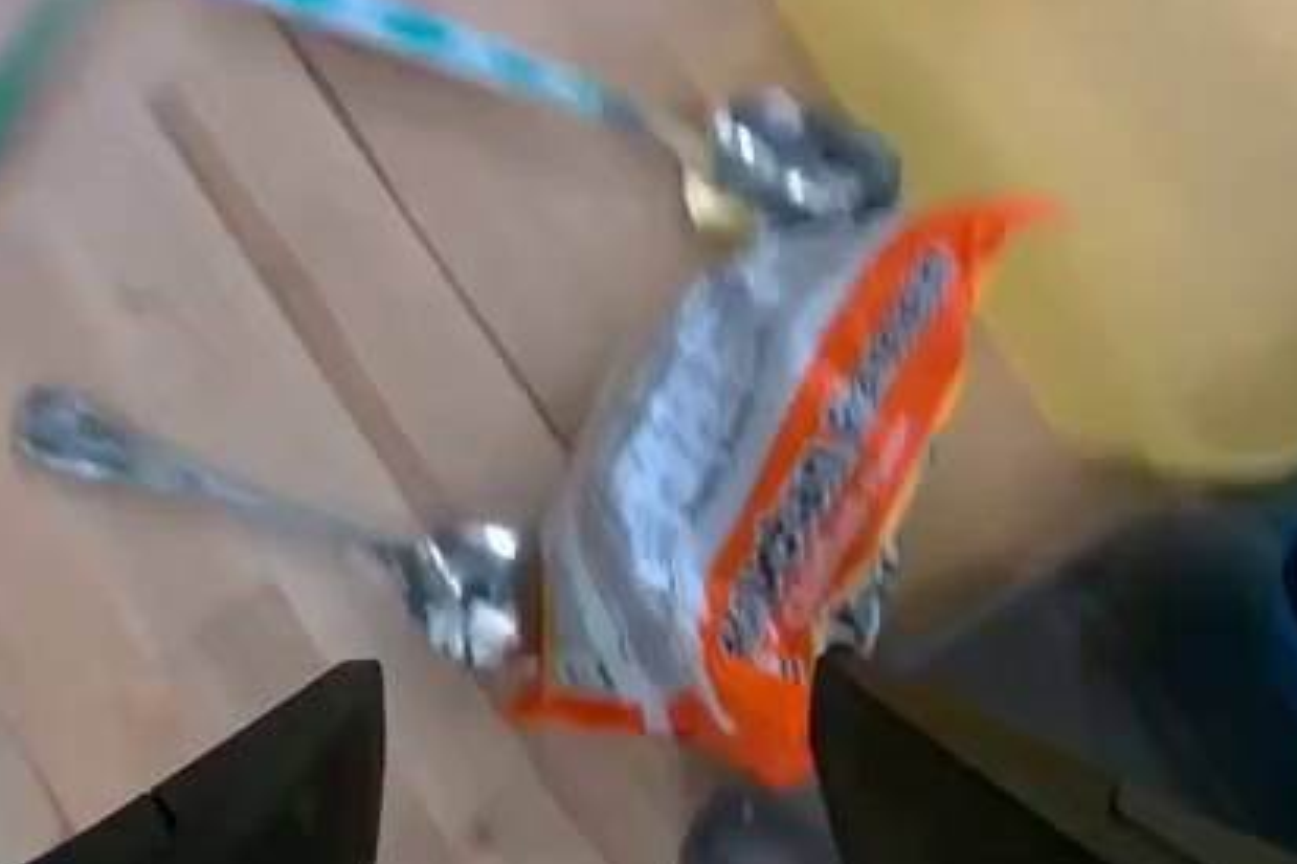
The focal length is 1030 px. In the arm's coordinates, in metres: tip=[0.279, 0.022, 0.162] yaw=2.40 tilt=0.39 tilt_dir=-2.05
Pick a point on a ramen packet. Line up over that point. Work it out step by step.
Ramen packet: at (720, 526)
Going straight down, the gripper lands at: (627, 635)
Gap right in the picture ≈ 0.018 m
Gap up in the picture ≈ 0.022 m
Picture right, in the arm's axes = (cos(yaw), sin(yaw)) = (cos(2.40), sin(2.40)) = (-0.737, 0.675)
Picture up, in the arm's axes = (-sin(yaw), cos(yaw)) = (-0.675, -0.737)
Move = gap right × picture right + gap up × picture up = 0.018 × (-0.737, 0.675) + 0.022 × (-0.675, -0.737) = (-0.028, -0.004) m
Target = tip + move = (0.279, 0.022) + (-0.028, -0.004) = (0.251, 0.018) m
Distance to move = √((-0.028)² + (-0.004)²) = 0.028 m
Lined up to begin with (within 0.02 m)? 0.028 ≥ 0.02, so no
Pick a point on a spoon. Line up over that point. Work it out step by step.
Spoon: at (453, 567)
Going straight down, the gripper lands at: (627, 635)
Gap right in the picture ≈ -0.047 m
Gap up in the picture ≈ 0.013 m
Picture right, in the arm's axes = (cos(yaw), sin(yaw)) = (cos(2.40), sin(2.40)) = (-0.737, 0.675)
Picture up, in the arm's axes = (-sin(yaw), cos(yaw)) = (-0.675, -0.737)
Move = gap right × picture right + gap up × picture up = -0.047 × (-0.737, 0.675) + 0.013 × (-0.675, -0.737) = (0.026, -0.041) m
Target = tip + move = (0.279, 0.022) + (0.026, -0.041) = (0.305, -0.019) m
Distance to move = √(0.026² + (-0.041)²) = 0.049 m
Lined up to begin with (within 0.02 m)? 0.049 ≥ 0.02, so no
